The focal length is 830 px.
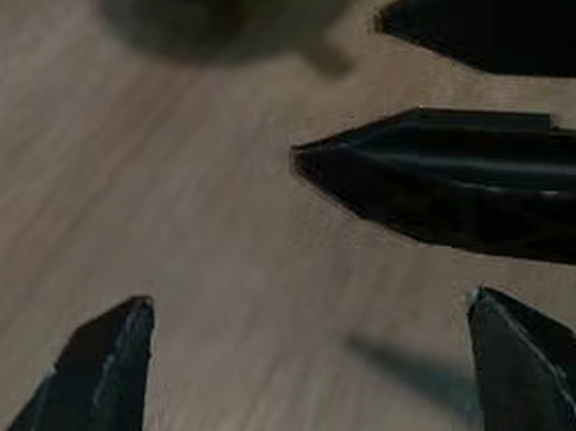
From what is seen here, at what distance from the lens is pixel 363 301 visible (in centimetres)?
21.1

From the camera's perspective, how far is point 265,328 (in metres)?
0.208

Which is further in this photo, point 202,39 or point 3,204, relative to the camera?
point 202,39

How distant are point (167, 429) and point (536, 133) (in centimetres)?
10.5

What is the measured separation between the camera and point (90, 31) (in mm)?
280

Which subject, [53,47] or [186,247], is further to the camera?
[53,47]

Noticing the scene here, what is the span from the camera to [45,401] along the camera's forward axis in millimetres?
81

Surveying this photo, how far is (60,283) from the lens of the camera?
218mm

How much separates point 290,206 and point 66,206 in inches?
2.51

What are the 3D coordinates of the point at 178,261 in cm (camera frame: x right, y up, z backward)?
(-2.9, -1.2, -22.1)

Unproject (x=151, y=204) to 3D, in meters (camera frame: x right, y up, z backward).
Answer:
(-0.038, 0.003, -0.233)

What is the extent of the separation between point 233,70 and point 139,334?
7.01 inches

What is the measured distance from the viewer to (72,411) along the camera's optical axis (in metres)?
0.079

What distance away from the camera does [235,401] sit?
0.196m

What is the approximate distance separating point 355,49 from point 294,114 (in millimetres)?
34

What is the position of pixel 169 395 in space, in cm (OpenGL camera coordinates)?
(-2.8, -4.3, -19.7)

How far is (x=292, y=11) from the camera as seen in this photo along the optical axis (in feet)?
0.925

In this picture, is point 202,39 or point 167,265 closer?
point 167,265

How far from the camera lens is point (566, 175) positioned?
14.2 centimetres

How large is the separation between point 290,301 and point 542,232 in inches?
3.20

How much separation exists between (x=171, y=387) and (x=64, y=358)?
11.2 centimetres
